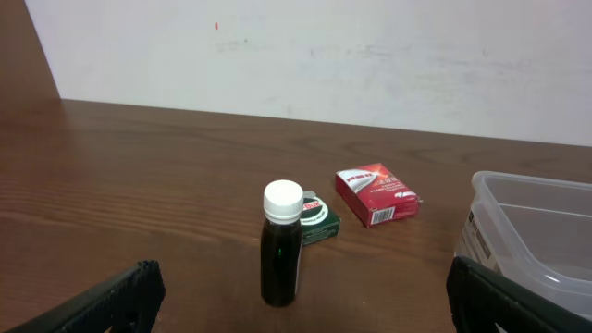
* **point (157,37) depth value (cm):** 55.1
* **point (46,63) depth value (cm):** 59.6
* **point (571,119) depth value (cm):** 56.7
